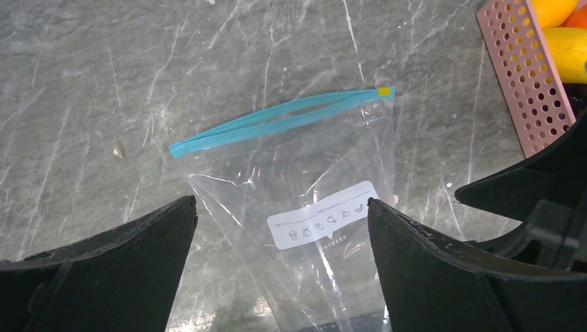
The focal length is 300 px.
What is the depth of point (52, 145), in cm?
35.5
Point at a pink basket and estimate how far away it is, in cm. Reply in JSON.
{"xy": [536, 100], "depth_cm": 36.1}
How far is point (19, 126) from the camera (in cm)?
35.4
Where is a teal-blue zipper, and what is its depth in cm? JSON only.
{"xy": [243, 128], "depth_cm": 37.5}
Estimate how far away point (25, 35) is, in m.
0.368
